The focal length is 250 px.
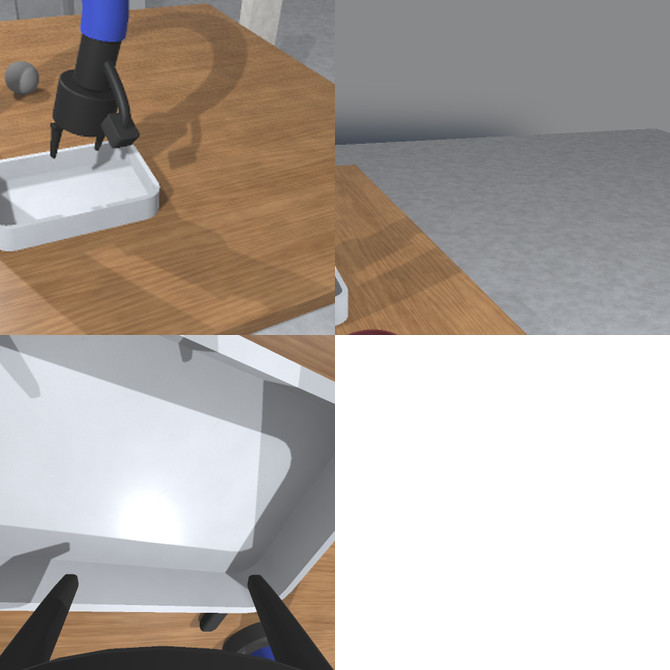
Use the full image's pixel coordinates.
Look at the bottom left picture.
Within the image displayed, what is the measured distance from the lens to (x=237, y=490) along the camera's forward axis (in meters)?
0.171

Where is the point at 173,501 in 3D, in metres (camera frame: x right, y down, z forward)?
(0.004, 0.000, 0.165)

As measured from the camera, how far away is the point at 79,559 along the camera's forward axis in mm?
175

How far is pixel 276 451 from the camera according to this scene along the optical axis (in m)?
0.161

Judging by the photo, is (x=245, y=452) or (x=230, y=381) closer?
(x=230, y=381)

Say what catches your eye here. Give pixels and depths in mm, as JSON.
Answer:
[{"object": "plug", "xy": [211, 621], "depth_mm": 244}, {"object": "tray", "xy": [144, 469], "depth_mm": 148}]

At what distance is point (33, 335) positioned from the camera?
103mm

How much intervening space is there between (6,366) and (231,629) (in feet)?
1.013

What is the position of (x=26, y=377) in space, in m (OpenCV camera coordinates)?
(-0.063, -0.056, 0.110)

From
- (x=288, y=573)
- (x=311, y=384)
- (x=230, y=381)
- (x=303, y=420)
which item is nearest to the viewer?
(x=311, y=384)

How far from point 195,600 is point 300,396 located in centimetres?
15.0

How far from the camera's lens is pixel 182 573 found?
200 millimetres

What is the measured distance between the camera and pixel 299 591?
0.890 feet

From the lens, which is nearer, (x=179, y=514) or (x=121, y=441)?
(x=121, y=441)

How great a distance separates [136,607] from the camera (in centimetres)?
16.3

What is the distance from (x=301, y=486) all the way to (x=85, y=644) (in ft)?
0.787

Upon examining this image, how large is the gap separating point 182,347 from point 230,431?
52 mm

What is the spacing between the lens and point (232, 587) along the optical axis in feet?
0.676
